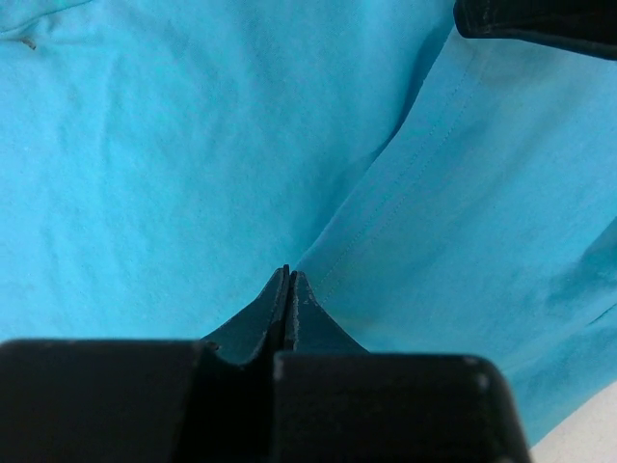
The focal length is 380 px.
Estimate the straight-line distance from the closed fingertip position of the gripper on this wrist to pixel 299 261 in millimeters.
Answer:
29

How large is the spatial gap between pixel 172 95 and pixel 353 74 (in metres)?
0.083

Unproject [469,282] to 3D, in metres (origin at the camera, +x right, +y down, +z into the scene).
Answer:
(0.079, 0.024, 0.184)

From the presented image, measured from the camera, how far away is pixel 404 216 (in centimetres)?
17.7

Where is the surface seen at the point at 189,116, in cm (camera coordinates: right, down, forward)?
(-5.4, -5.4, 17.2)

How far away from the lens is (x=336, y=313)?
18.5 centimetres

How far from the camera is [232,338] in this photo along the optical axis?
3.17 inches

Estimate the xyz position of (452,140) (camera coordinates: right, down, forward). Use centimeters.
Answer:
(6.5, -4.2, 16.9)

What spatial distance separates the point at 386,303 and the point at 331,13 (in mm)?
135

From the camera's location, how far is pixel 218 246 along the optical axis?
182 mm

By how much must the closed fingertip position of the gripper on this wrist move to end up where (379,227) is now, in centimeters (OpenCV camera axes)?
(4.0, -2.1, 2.8)

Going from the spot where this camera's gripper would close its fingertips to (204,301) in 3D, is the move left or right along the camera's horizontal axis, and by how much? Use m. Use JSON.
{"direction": "left", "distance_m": 0.044}

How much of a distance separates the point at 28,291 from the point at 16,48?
0.113 m

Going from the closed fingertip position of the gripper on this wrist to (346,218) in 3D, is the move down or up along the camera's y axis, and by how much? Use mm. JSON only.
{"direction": "up", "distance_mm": 25}

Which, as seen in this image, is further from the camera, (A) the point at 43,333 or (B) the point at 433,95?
(A) the point at 43,333

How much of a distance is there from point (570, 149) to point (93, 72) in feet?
0.720

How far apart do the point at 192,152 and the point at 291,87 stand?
55 millimetres

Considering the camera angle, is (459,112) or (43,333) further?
(43,333)

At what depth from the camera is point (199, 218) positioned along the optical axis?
180 millimetres

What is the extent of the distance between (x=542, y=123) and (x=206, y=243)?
16.3cm

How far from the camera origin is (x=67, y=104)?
0.560ft

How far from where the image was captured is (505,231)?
0.588 ft

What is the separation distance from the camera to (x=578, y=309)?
17.9 centimetres

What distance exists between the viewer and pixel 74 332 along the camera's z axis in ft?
0.618
